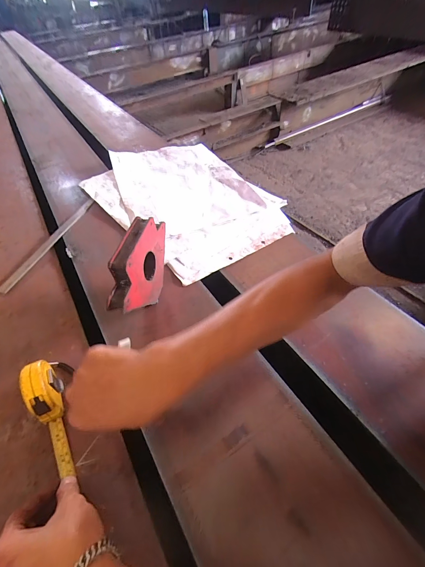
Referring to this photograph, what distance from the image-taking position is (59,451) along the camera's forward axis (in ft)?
1.077

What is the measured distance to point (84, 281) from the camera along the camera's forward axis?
503 mm

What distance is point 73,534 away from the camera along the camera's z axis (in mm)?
220

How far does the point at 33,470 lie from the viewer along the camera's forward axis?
0.318 meters

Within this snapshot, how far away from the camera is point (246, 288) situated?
481 millimetres

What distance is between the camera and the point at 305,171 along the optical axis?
2379 millimetres

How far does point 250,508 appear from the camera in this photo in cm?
28.0

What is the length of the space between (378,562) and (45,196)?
0.881 meters

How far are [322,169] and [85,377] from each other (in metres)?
2.682

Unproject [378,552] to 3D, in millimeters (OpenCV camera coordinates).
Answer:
(154, 248, 250)

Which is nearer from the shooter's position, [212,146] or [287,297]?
[287,297]

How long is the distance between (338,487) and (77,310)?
442 mm

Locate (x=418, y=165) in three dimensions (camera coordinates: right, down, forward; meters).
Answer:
(1.604, -0.915, 2.104)

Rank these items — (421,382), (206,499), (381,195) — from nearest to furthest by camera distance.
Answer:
(206,499), (421,382), (381,195)

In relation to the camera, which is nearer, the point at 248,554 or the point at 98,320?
the point at 248,554

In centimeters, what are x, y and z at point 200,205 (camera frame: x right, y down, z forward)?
(-2.8, -17.9, 61.9)

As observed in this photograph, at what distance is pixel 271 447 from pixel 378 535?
0.116 m

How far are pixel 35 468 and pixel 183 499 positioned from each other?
18.2 cm

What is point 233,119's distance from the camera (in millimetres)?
2346

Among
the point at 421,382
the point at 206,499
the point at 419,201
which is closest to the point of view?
the point at 419,201

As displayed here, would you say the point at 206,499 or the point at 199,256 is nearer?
the point at 206,499

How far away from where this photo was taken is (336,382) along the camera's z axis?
0.357 m

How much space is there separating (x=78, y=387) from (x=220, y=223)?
422mm
